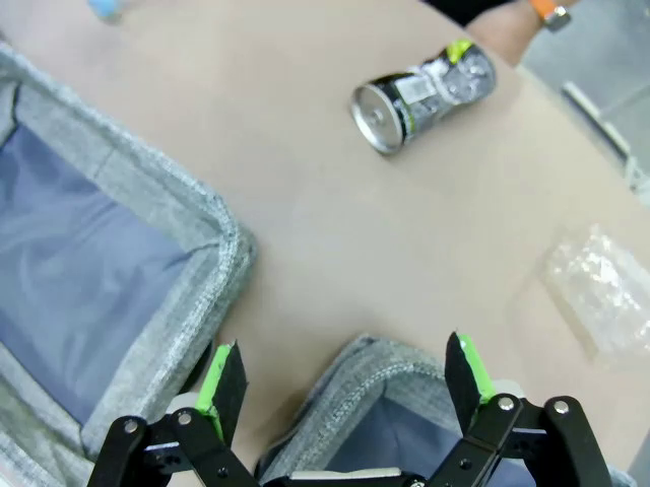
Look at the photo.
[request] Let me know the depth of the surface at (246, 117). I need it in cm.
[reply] approx. 26.0 cm
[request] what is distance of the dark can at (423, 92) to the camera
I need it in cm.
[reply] approx. 23.0 cm
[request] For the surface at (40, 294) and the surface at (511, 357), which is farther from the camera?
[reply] the surface at (511, 357)
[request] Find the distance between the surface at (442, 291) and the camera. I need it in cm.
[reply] approx. 26.1 cm
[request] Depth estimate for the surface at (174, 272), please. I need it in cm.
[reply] approx. 23.4 cm
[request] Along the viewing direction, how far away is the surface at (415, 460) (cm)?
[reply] approx. 23.6 cm
